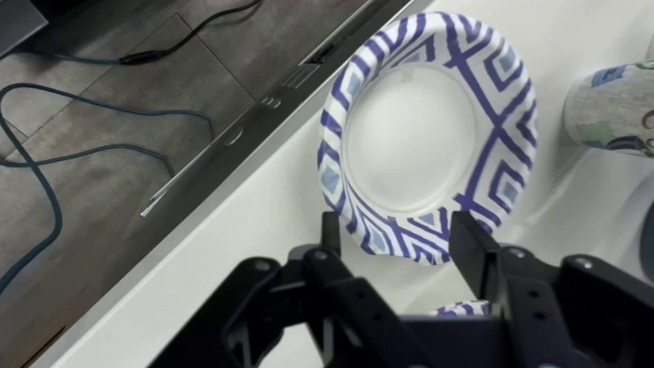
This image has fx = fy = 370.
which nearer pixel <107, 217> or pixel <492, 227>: pixel <492, 227>
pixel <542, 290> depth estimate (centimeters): 9.8
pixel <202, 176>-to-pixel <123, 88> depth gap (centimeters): 67.0
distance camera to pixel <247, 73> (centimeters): 107.3
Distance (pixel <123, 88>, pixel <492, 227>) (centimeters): 100.5
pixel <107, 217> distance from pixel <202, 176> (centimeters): 86.4
